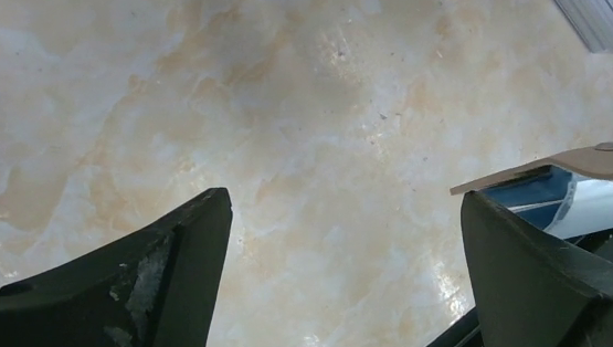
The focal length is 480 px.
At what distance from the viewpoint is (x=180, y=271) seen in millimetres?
109

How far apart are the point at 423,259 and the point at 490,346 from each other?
0.758ft

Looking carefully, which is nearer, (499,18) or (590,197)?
(590,197)

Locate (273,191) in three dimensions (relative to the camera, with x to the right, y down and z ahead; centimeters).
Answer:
(-1.9, 1.1, 29.2)

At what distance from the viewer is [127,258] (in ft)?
0.31

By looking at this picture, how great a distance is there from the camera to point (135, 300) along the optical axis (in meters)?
0.09

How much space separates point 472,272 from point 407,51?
19.9 centimetres

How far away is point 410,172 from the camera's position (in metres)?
0.32

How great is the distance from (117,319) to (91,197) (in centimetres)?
19.4

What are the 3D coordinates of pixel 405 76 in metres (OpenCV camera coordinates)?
(0.065, -0.063, 0.305)

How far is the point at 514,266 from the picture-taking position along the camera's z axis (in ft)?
0.33

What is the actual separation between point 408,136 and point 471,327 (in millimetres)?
173

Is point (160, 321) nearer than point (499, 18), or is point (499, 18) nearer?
point (160, 321)

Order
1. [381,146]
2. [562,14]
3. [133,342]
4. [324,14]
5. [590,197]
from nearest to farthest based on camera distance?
[133,342] < [590,197] < [324,14] < [381,146] < [562,14]

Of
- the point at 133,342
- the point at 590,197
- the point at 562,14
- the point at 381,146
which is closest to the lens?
the point at 133,342

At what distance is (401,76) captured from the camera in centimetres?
30.4

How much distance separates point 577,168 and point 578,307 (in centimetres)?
4.9

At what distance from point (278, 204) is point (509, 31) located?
0.20 m

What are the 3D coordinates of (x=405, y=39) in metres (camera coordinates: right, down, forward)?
(0.064, -0.086, 0.298)

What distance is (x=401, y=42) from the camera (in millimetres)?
298

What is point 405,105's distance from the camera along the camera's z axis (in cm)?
31.0

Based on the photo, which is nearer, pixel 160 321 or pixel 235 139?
pixel 160 321

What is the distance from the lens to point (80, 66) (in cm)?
24.1
